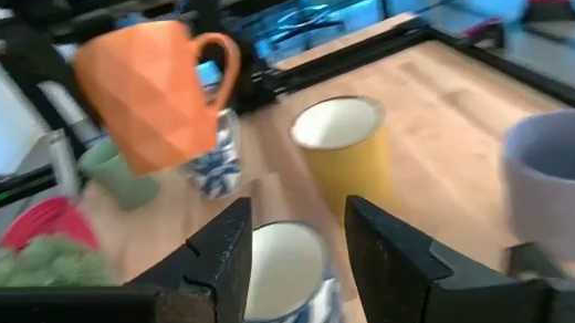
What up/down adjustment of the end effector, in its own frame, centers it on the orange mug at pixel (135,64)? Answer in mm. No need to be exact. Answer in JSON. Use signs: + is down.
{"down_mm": -25}
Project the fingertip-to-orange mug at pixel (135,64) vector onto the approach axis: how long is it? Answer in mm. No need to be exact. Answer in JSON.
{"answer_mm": 150}
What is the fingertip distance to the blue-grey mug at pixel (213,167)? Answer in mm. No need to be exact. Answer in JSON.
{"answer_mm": 383}
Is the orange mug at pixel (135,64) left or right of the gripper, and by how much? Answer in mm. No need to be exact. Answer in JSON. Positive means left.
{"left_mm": 99}
